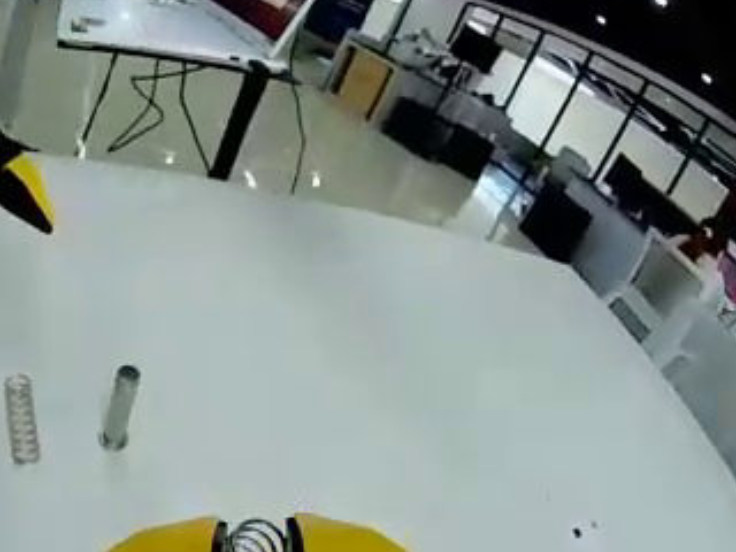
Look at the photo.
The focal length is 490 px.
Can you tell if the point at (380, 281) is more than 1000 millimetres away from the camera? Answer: Nope
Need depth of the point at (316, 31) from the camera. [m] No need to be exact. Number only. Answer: 5.36
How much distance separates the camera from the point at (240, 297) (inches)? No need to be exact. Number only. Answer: 15
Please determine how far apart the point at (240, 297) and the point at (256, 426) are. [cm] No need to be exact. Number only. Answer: 13
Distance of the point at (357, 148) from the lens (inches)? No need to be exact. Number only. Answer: 175
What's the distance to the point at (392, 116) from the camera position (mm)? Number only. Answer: 5080
